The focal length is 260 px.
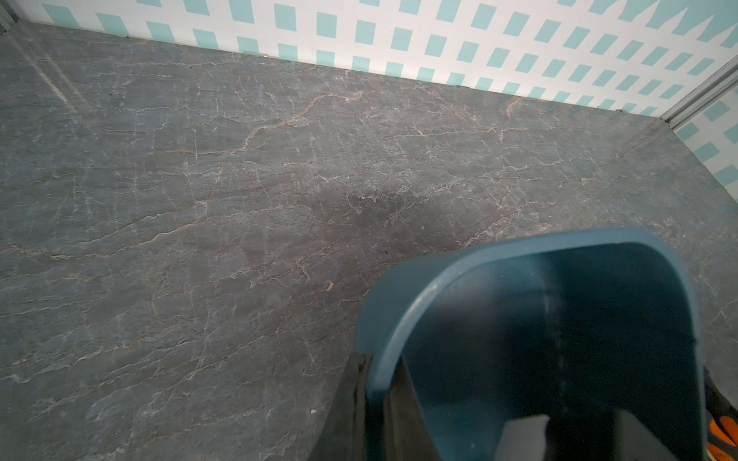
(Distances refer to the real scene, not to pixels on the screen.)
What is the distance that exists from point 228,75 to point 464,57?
0.39 m

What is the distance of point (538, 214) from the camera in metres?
0.35

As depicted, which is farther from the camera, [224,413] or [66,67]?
[66,67]

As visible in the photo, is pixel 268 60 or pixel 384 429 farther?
pixel 268 60

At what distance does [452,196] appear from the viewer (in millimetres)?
331

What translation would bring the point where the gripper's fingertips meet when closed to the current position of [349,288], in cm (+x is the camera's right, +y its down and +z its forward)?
(-2.1, 0.7, 15.0)

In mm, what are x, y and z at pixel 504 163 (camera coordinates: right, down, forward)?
(197, -85, 383)

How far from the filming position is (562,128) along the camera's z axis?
0.46m

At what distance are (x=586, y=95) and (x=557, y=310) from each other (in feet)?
1.86

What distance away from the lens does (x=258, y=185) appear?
280 millimetres

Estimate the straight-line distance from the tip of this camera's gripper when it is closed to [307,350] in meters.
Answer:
0.14

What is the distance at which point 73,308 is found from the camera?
196 mm

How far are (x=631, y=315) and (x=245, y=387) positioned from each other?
0.829ft

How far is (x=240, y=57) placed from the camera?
0.38 meters

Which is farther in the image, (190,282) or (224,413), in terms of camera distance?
(190,282)

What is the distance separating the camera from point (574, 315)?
16.8 centimetres

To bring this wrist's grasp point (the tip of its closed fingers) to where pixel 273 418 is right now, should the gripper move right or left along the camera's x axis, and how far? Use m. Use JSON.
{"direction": "left", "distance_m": 0.072}

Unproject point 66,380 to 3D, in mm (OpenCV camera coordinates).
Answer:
(-209, 100, 176)

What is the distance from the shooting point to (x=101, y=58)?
1.062 feet

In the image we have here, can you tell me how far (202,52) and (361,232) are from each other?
0.34 meters

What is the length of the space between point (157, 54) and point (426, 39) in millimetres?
394

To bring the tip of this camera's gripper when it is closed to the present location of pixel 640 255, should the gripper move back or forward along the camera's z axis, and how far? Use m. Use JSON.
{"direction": "forward", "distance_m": 0.027}

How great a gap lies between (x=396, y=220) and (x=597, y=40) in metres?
0.50

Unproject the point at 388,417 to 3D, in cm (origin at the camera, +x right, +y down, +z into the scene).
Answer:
(0.4, 4.6, 6.5)

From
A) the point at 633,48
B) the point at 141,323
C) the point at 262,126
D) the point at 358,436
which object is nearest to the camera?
the point at 358,436

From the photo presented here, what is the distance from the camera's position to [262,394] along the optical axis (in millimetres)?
193

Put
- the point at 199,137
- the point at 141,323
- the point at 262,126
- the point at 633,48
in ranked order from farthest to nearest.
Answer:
the point at 633,48, the point at 262,126, the point at 199,137, the point at 141,323
